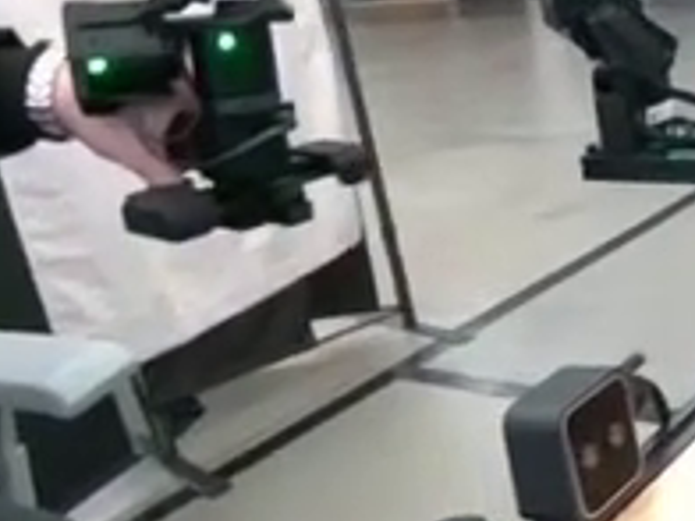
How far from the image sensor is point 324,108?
2826 millimetres

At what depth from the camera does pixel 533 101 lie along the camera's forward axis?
520.8 cm

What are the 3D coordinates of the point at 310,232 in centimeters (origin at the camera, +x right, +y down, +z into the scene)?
(-7.2, -6.3, 282.3)

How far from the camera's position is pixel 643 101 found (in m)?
0.845

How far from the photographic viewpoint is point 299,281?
2.829 metres

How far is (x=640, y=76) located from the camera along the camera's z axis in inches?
33.04

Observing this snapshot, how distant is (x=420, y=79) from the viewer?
5.488 meters

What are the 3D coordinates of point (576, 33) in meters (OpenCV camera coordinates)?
(0.167, -0.166, 0.842)

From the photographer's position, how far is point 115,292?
2439 millimetres

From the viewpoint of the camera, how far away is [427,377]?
265.7cm

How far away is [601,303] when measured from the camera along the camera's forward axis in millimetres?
2886

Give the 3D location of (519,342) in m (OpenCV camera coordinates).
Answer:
(0.415, 0.195, 2.765)
